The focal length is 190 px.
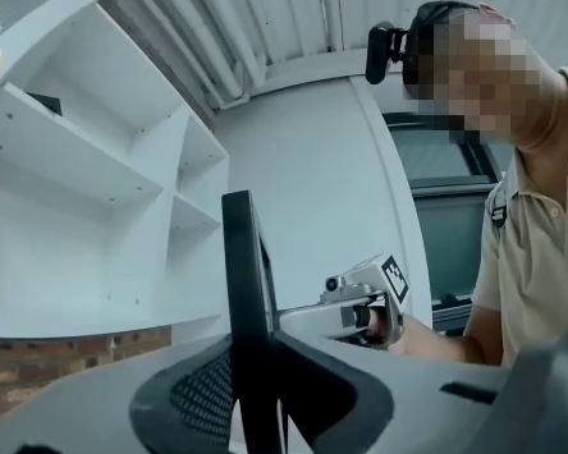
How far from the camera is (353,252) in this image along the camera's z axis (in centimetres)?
87.3

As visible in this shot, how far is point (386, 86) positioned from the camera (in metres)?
1.126

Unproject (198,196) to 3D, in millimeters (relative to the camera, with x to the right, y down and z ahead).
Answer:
(-346, -130, 740)

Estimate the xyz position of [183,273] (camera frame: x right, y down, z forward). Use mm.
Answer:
(-375, 173, 650)

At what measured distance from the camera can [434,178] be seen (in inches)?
44.64

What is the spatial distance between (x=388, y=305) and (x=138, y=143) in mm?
769

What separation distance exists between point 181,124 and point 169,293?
60.5cm

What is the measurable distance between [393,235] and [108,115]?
1.226 metres

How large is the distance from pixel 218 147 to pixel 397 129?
4.624ft

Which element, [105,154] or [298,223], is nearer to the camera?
[105,154]

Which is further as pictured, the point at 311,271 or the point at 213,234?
the point at 311,271

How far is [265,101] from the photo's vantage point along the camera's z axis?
1267 millimetres

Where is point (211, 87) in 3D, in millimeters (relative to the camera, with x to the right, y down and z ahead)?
(-419, -874, 1003)

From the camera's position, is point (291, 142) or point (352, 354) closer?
point (352, 354)

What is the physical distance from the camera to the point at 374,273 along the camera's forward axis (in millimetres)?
209

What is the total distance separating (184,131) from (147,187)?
0.227 m

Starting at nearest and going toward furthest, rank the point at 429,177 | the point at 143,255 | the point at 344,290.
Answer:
the point at 344,290 < the point at 143,255 < the point at 429,177

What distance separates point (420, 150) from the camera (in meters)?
1.294

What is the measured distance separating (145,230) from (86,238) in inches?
7.82

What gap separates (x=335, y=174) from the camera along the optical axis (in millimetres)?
1000

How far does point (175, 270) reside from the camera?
0.659 metres

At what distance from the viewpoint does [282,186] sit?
1039 millimetres

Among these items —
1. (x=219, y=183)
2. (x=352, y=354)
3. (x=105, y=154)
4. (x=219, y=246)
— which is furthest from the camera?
(x=219, y=183)
